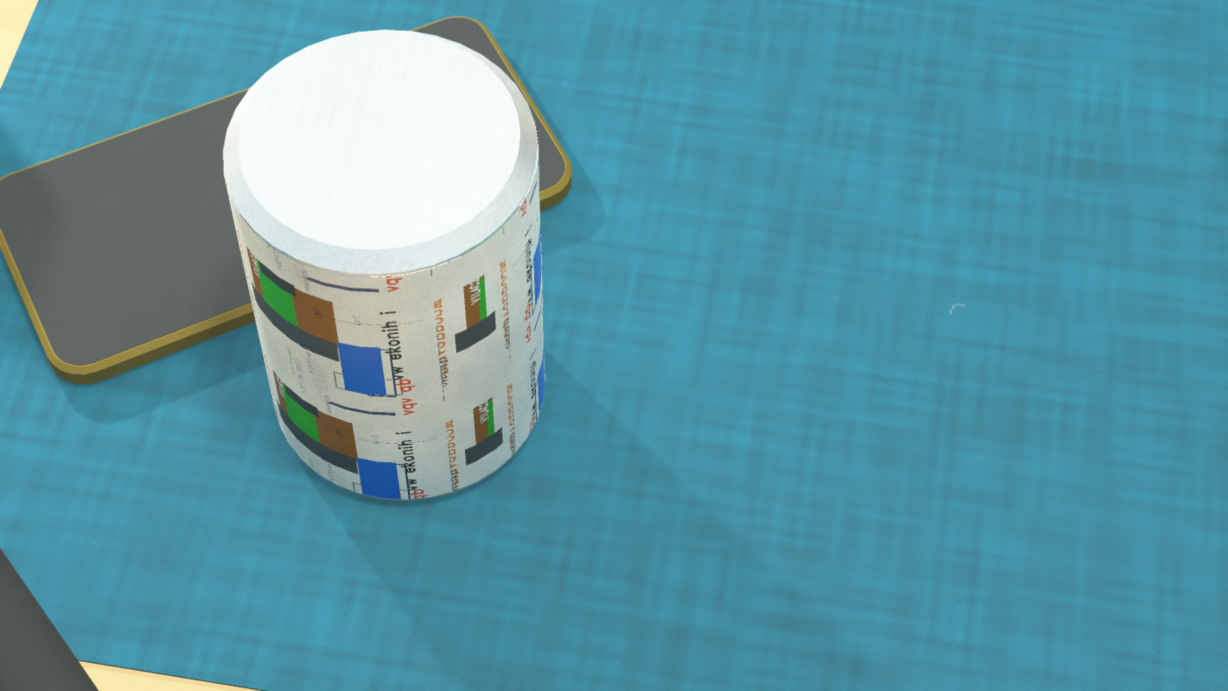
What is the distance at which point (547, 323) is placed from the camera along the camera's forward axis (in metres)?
0.62

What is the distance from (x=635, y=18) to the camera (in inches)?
27.15

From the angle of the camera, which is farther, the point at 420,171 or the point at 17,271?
the point at 17,271

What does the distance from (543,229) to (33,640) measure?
0.24m

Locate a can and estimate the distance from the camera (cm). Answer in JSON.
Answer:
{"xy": [393, 259], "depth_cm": 50.3}

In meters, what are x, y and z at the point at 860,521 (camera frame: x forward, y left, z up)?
(0.590, -0.065, -0.047)

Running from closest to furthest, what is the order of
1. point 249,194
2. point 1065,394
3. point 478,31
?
1. point 249,194
2. point 1065,394
3. point 478,31

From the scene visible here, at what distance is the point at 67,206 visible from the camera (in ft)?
2.09

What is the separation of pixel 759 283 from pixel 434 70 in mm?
140

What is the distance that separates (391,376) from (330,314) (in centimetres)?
2.7

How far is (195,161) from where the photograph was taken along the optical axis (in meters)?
0.65

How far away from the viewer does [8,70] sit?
675 mm

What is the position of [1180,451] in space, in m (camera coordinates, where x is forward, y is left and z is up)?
(0.603, -0.154, -0.029)

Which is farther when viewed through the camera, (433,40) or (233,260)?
(233,260)

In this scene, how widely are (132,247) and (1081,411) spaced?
269mm

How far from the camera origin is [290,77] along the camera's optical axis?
0.53 metres

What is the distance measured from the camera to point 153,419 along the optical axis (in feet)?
1.99

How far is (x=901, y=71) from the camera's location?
0.68m
